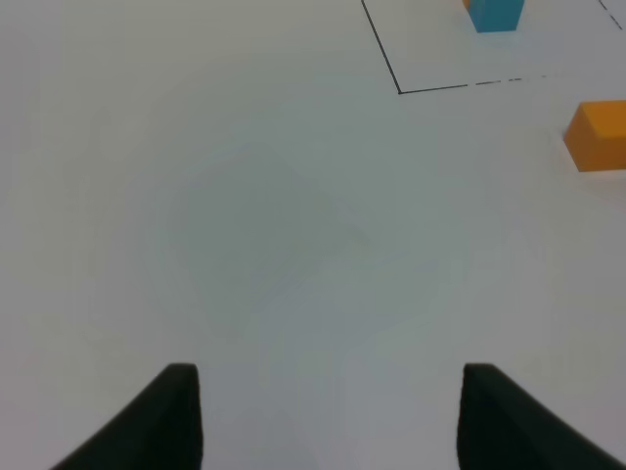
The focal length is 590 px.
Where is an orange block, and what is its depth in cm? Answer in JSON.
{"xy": [598, 136], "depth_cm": 36.8}
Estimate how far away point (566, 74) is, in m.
0.45
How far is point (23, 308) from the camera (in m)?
0.32
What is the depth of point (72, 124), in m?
0.42
